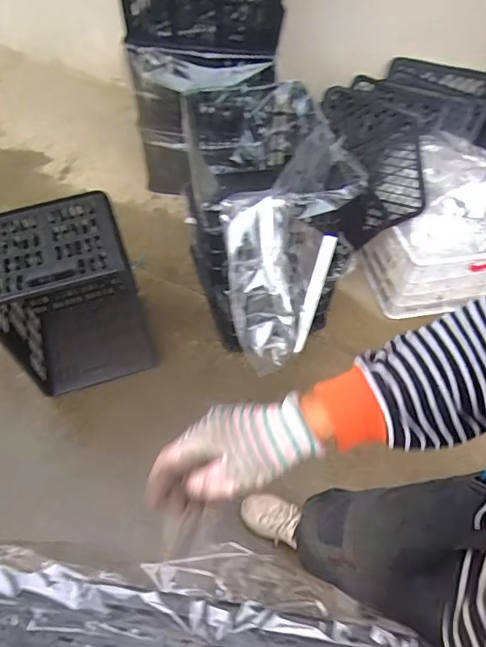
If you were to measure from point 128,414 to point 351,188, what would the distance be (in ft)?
2.904

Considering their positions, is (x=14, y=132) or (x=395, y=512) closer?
(x=395, y=512)

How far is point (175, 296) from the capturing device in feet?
5.204

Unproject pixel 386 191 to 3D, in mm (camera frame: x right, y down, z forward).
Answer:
(441, -406, 1482)

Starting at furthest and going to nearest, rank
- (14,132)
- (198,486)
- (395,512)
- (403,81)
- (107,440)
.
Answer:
(14,132)
(403,81)
(107,440)
(395,512)
(198,486)

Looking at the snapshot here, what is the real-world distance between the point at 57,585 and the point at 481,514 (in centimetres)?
36.3

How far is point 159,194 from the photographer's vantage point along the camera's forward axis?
1880mm

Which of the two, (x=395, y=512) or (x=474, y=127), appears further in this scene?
(x=474, y=127)

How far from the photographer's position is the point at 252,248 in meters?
1.039

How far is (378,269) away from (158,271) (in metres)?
0.742

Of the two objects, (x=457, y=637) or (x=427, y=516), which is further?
(x=427, y=516)

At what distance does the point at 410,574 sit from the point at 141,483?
3.140 ft

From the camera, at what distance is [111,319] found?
60.61 inches

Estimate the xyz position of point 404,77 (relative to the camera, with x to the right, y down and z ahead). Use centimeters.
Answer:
(57.5, -87.8, 170.5)

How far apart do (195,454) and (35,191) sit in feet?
5.996

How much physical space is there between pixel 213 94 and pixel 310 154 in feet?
1.097

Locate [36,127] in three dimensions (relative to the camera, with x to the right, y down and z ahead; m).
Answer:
(-0.857, -0.815, 1.921)

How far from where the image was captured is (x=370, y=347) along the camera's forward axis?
1529 mm

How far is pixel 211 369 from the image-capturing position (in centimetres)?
148.4

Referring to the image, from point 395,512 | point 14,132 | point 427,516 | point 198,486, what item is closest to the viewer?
point 198,486

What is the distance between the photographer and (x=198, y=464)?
14.48 inches

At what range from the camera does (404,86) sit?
1686mm

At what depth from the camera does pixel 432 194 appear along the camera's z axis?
4.755 ft
